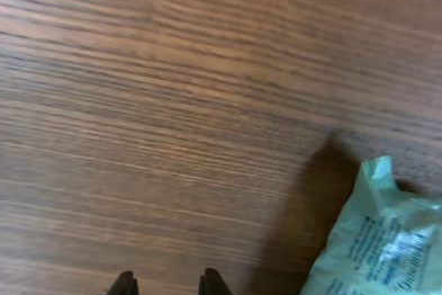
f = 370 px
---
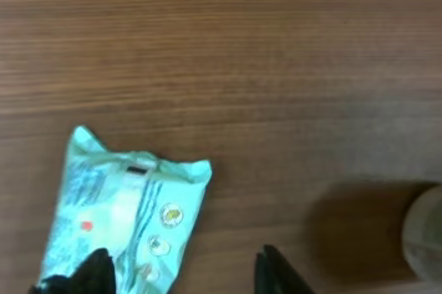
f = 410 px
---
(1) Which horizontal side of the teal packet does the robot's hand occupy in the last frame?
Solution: Right
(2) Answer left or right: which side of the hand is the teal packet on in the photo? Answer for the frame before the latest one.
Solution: Right
